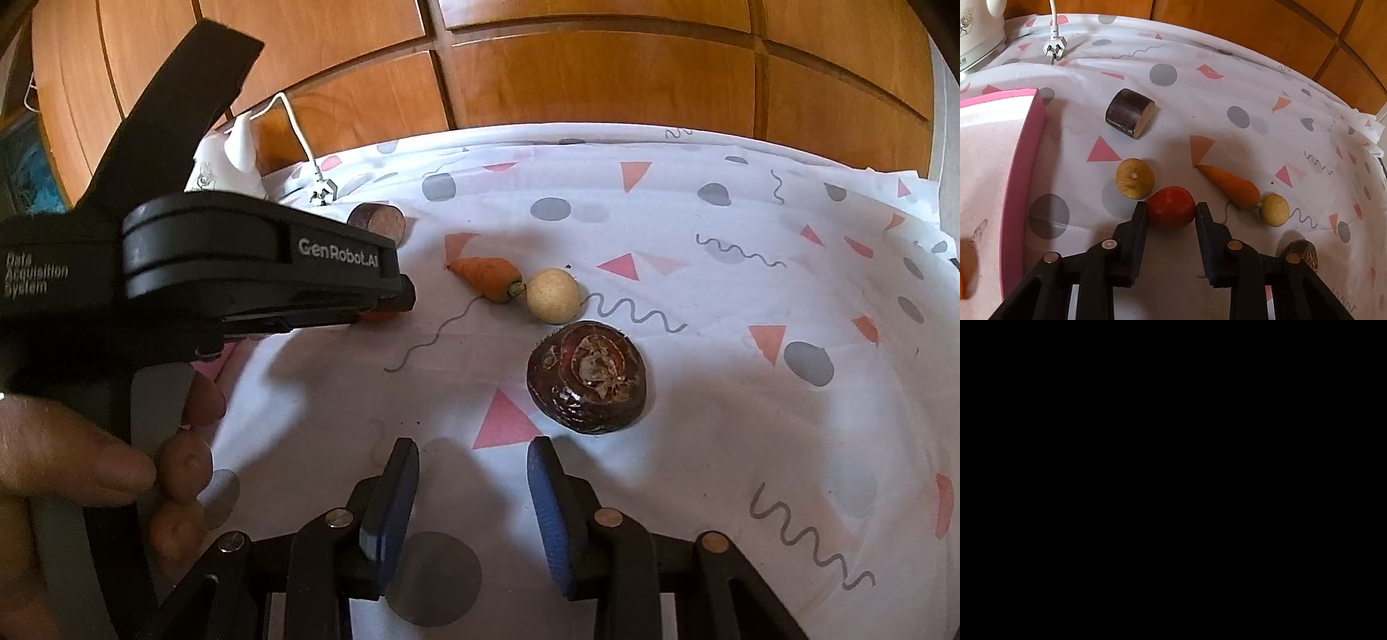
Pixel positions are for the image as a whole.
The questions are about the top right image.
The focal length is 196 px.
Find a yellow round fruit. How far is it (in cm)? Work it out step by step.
Position in the image: (1135, 178)
Endpoints: (1130, 199), (1139, 159)
Size in the image = √((1139 − 1130)² + (199 − 159)²) = 41 px
Real size ≈ 2.6 cm
Distance = focal length × real size ÷ size in the image = 196 × 2.6 ÷ 41 = 12.4 cm
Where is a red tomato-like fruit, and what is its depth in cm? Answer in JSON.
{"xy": [1171, 204], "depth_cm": 10.9}
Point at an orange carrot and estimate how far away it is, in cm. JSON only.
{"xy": [1231, 185], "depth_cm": 14.6}
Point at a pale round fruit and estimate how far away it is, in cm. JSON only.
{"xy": [1275, 210], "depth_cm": 13.6}
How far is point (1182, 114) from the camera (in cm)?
19.0
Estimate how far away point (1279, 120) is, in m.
0.23
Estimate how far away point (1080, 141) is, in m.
0.14
